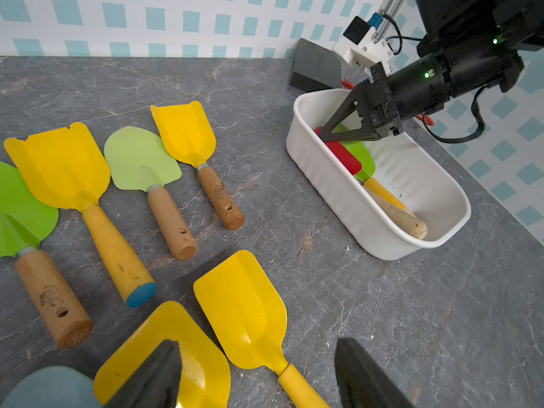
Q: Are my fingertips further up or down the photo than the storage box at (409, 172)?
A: down
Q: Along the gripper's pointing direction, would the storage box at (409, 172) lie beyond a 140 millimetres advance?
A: yes
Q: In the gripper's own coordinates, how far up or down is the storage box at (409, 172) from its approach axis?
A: down: 33 millimetres
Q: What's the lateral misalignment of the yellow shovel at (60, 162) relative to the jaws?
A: left: 198 millimetres
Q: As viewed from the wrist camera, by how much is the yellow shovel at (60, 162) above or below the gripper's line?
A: up: 18 millimetres
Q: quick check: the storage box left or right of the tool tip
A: right
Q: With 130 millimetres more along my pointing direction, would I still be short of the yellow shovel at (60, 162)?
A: yes
